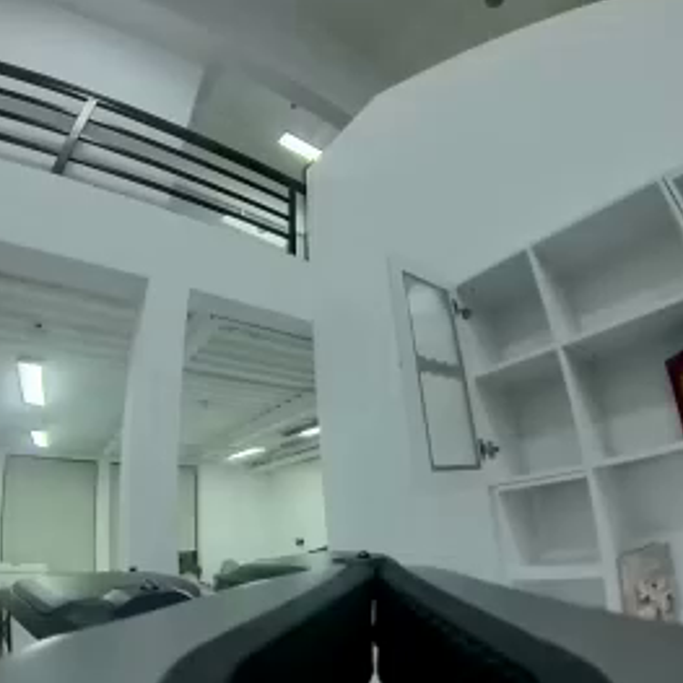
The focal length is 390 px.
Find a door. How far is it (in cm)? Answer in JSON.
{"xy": [445, 370], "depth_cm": 107.7}
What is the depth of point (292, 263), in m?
2.395
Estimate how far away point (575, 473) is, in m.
0.892
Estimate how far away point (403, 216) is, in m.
1.904
